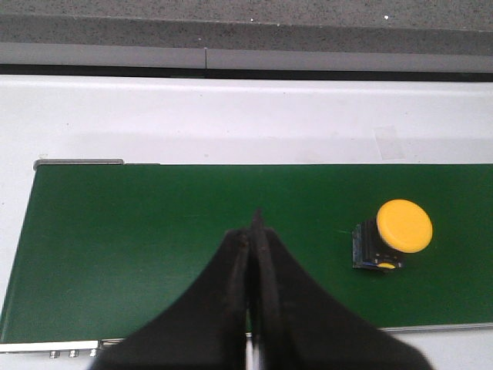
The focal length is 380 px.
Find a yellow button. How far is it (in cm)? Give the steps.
Pixel: (404, 227)
Opposite edges: (377, 226), (431, 226)
Size in pixels = 431 − 377 = 54 px
Physical size ≈ 3.8 cm
Distance = focal length × physical size / size in pixels = 380 × 3.8 / 54 = 26.7 cm
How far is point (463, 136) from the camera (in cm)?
48.6
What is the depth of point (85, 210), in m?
0.327
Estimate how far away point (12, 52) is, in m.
0.445
